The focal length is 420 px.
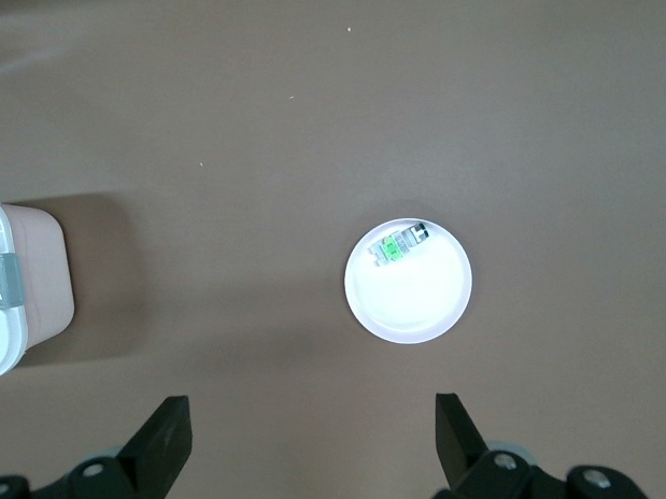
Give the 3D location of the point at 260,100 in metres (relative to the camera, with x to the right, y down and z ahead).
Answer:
(-0.106, -0.219, 0.613)

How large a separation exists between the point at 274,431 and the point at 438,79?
1.920ft

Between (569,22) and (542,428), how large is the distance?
0.598m

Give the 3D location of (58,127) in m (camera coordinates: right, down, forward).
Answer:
(-0.416, -0.185, 0.633)

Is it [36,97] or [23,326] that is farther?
[36,97]

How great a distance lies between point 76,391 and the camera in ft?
2.167

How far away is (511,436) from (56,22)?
0.926m

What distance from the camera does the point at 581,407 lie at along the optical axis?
2.023ft

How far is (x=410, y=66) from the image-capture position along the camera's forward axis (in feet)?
1.961

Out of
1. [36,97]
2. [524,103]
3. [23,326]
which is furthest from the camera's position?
[36,97]

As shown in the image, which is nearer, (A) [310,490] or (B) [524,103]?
(B) [524,103]

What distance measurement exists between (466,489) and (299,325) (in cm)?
55.1

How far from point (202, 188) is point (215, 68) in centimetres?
17.8

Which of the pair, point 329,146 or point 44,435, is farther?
point 44,435

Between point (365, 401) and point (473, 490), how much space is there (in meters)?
0.573

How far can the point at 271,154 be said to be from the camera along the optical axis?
618mm

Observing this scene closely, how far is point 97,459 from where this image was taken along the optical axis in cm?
11.0

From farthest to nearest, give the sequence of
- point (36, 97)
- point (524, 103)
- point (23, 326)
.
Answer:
1. point (36, 97)
2. point (524, 103)
3. point (23, 326)

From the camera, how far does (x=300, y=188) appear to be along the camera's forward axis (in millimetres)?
619

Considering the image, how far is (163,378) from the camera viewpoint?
2.136 ft

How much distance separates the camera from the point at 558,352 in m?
0.613

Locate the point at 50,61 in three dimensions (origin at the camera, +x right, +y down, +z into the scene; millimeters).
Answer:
(-424, -282, 627)

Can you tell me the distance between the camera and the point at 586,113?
588 millimetres
